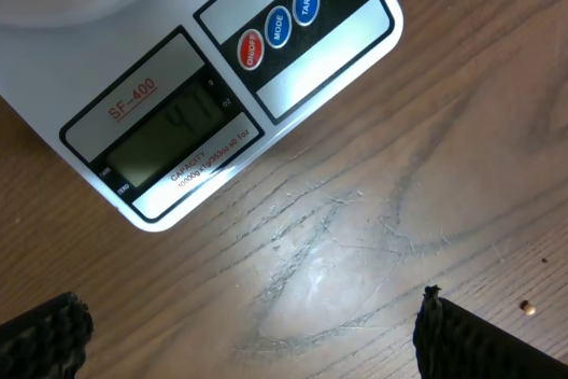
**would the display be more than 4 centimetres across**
No

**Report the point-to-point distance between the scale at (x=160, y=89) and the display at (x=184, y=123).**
A string stretched from the scale at (x=160, y=89) to the display at (x=184, y=123) would measure 1.6 centimetres.

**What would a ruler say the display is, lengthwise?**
The maximum extent of the display is roughly 5.1 centimetres.

